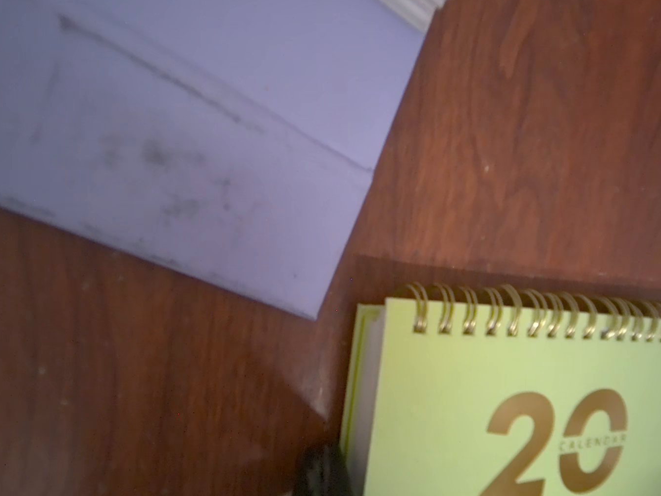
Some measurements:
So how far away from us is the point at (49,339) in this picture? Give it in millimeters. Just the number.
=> 68
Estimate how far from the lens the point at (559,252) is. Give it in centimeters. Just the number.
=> 12.0
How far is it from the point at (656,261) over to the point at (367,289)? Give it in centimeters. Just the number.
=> 13.8
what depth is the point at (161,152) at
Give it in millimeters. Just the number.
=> 72
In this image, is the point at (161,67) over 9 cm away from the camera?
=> No.
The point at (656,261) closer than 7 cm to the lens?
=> No.
